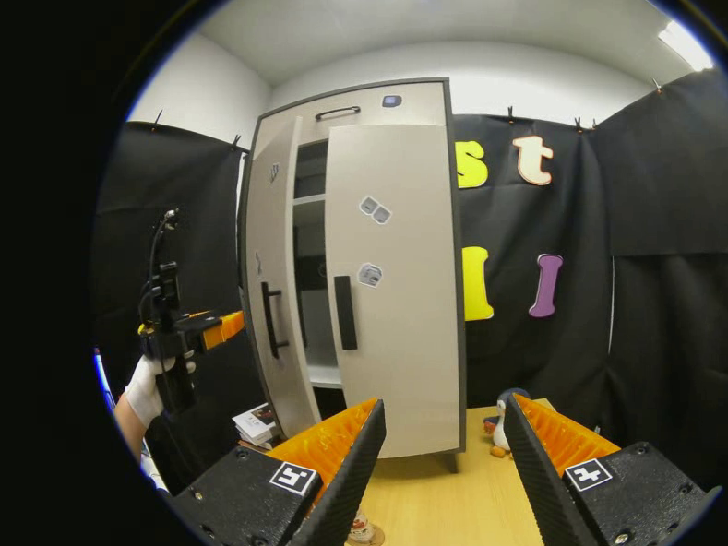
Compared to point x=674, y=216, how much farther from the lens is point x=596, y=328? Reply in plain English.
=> Something like 38.3 cm.
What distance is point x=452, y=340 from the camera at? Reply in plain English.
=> It's roughly 53.9 cm from the lens.
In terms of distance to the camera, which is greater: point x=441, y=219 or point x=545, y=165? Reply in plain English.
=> Point x=545, y=165, it's more distant.
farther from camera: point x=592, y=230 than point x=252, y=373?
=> no
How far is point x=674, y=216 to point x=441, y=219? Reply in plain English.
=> Roughly 93.4 cm in a straight line.
